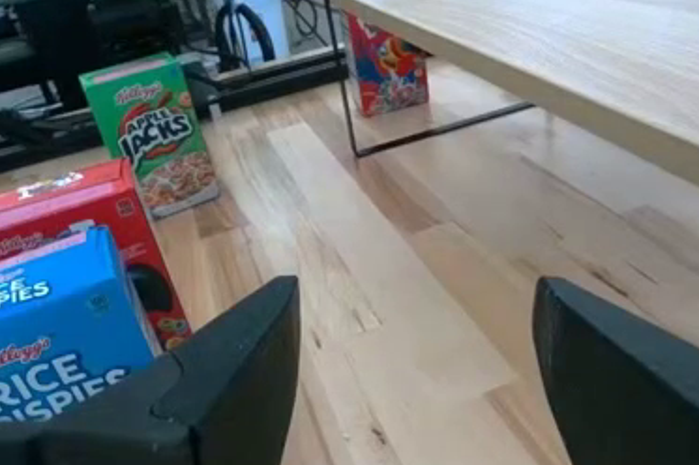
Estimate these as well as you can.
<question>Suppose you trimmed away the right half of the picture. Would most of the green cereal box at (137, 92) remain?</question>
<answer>yes</answer>
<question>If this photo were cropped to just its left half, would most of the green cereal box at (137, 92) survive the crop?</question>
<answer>yes</answer>
